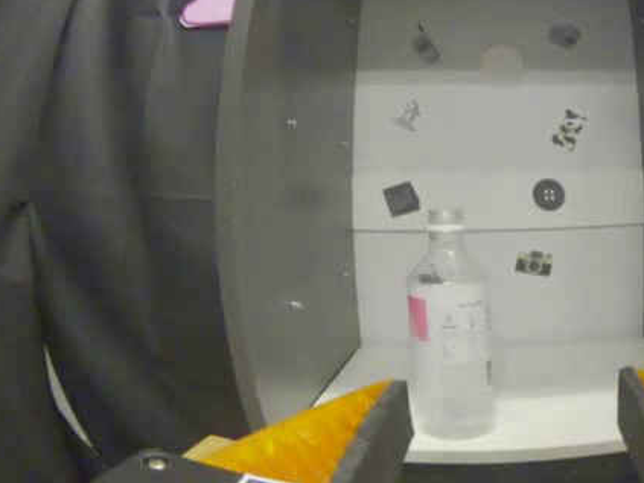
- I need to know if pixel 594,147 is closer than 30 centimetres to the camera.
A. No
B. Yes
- A. No
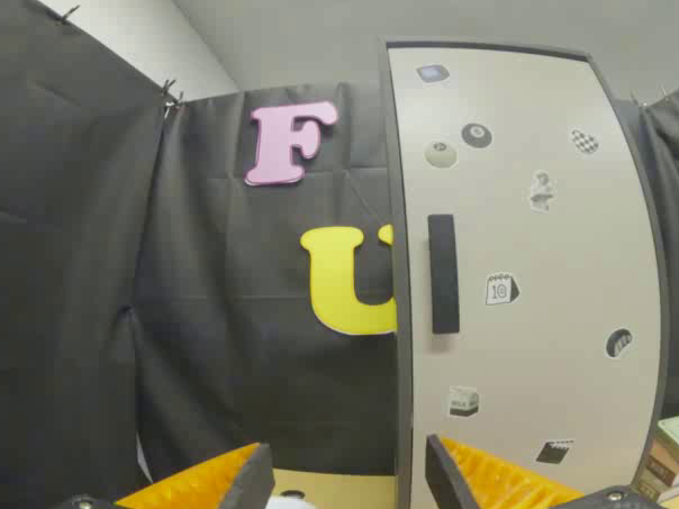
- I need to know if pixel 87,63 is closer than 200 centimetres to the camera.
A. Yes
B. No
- A. Yes
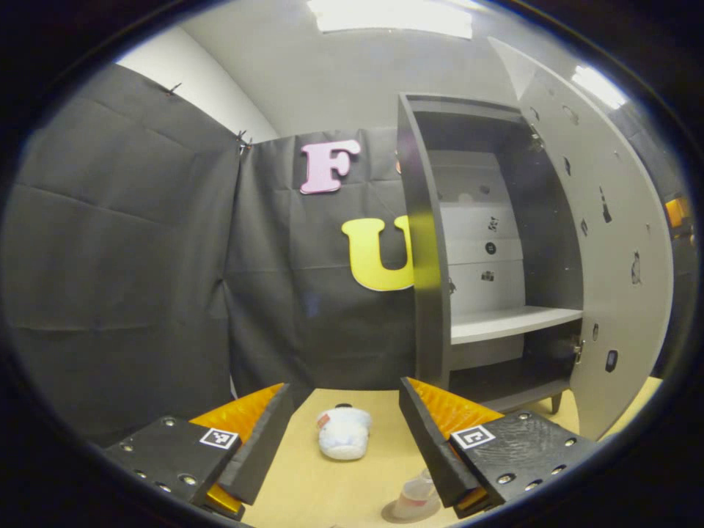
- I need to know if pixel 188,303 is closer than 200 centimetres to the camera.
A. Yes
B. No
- A. Yes
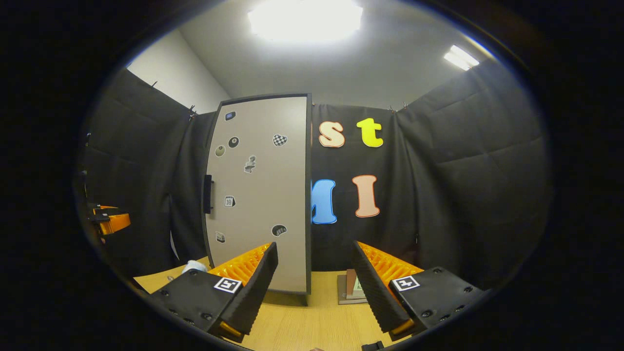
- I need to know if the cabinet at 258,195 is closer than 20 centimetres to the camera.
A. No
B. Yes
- A. No
